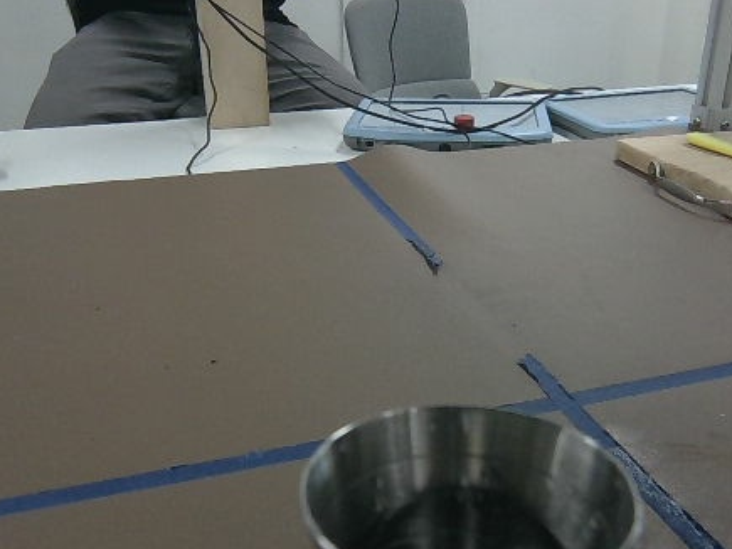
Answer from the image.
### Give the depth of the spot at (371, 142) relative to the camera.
approx. 111.0 cm

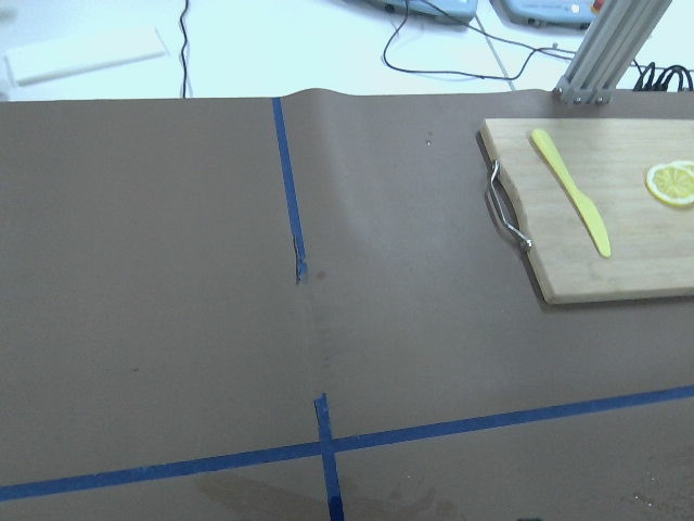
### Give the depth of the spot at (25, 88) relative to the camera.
approx. 68.8 cm

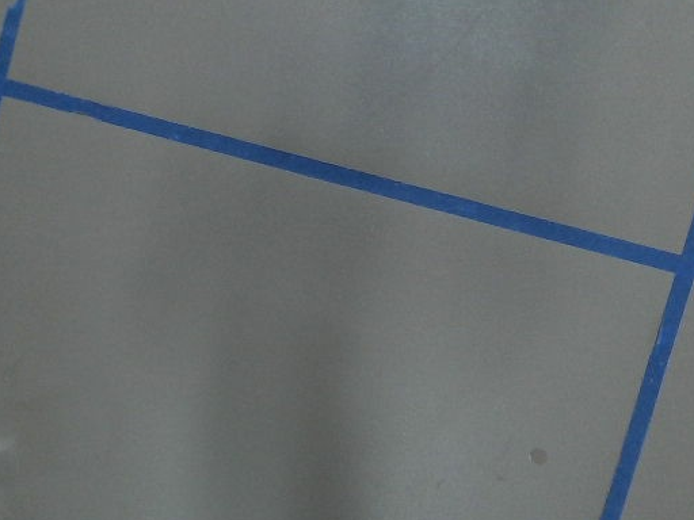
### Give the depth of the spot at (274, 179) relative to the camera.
approx. 35.4 cm

